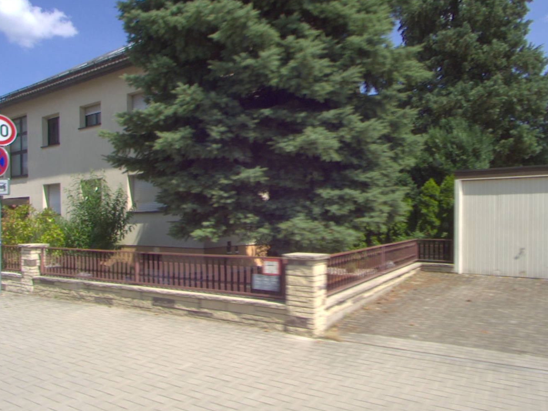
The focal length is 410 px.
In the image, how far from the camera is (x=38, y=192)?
1793 cm

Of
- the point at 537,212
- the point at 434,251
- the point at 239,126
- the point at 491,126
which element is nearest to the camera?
the point at 239,126

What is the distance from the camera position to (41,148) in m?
17.8

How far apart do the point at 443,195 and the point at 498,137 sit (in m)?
3.28

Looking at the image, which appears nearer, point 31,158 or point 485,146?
point 485,146

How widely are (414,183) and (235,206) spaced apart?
8.43 meters

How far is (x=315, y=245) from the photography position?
6397 mm

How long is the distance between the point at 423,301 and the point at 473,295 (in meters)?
1.05

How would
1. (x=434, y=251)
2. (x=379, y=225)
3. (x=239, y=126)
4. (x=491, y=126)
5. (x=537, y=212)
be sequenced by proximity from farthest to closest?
1. (x=491, y=126)
2. (x=434, y=251)
3. (x=537, y=212)
4. (x=379, y=225)
5. (x=239, y=126)

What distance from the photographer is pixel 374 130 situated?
6.53m

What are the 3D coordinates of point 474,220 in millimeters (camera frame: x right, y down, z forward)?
(4662, 333, 9371)

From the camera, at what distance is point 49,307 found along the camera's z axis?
23.4ft

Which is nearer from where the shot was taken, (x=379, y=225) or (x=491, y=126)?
(x=379, y=225)

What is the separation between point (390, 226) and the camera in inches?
316

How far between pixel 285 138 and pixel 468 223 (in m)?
5.27

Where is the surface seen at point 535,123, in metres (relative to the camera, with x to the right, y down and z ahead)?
(8.56, -2.57, 13.32)

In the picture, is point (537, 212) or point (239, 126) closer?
point (239, 126)

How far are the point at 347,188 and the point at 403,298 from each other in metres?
2.15

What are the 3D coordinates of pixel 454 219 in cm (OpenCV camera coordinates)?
(511, 38, 1144)

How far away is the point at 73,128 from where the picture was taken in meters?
16.4

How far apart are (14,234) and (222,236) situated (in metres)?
6.50

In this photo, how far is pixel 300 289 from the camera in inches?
199

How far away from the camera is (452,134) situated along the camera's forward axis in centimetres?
1283
